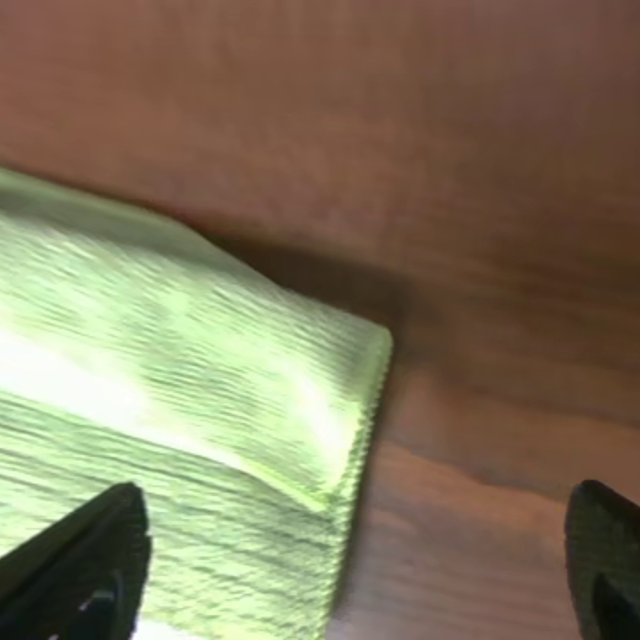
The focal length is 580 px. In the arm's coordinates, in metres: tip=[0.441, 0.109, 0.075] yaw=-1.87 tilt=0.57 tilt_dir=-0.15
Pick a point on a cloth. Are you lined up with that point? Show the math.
Cloth: pixel (52, 356)
Where the gripper would land: (375, 466)
Error right in the image: about -0.089 m
Error up in the image: about 0.032 m
Image right, in the arm's axes = (cos(yaw), sin(yaw)) = (cos(-1.87), sin(-1.87)) = (-0.295, -0.956)
Image up, in the arm's axes = (-sin(yaw), cos(yaw)) = (0.956, -0.295)
Move = error right * image right + error up * image up = -0.089 * (-0.295, -0.956) + 0.032 * (0.956, -0.295) = (0.057, 0.076) m
Goal = tip + move = (0.441, 0.109) + (0.057, 0.076) = (0.498, 0.185) m
Distance to move = sqrt(0.057^2 + 0.076^2) = 0.095 m
Lined up (within 0.02 m)? 0.095 >= 0.02, so no
